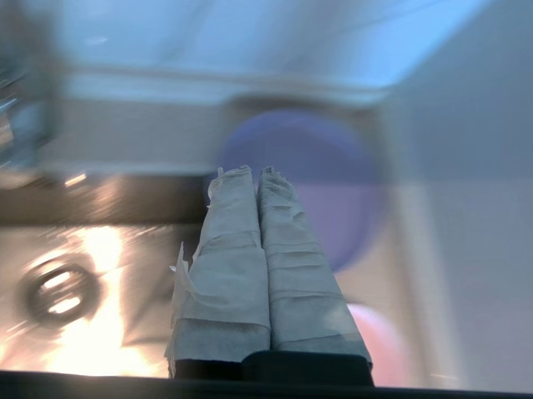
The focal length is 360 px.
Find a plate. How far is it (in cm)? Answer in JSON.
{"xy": [306, 167], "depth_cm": 43.7}
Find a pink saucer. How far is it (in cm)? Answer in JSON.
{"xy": [378, 344], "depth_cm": 38.7}
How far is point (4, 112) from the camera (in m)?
0.30
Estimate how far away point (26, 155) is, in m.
0.34
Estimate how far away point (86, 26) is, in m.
0.31
